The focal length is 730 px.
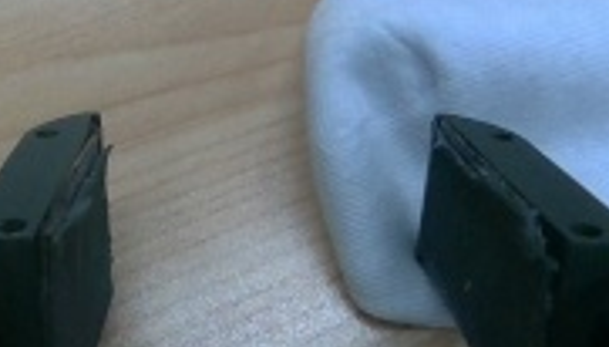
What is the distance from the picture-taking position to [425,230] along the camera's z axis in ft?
0.325

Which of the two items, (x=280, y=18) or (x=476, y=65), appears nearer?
(x=476, y=65)

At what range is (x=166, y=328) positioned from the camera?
103 mm

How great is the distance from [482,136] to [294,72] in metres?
0.044

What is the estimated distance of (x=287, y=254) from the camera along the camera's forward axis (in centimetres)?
11.1

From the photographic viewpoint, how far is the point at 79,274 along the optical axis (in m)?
0.080

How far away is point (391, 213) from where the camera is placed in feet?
0.343

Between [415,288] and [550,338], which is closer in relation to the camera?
[550,338]

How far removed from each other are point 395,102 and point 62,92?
0.056 m

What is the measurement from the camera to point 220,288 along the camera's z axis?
107 millimetres

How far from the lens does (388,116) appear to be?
10.4cm

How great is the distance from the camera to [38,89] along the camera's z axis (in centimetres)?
12.0

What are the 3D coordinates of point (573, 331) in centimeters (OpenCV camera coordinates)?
(2.6, 1.6, 7.4)

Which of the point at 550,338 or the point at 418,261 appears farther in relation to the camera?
the point at 418,261

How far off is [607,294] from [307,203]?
51mm

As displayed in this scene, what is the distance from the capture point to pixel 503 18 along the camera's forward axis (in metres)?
0.105

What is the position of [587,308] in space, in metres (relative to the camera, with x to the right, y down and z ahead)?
(0.027, 0.013, 0.074)

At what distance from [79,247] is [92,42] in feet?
0.187

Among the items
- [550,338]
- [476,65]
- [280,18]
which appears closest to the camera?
[550,338]

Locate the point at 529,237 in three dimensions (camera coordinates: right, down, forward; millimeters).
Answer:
(22, 6, 76)

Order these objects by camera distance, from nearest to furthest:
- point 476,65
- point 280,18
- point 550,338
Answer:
1. point 550,338
2. point 476,65
3. point 280,18

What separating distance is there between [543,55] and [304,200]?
40mm
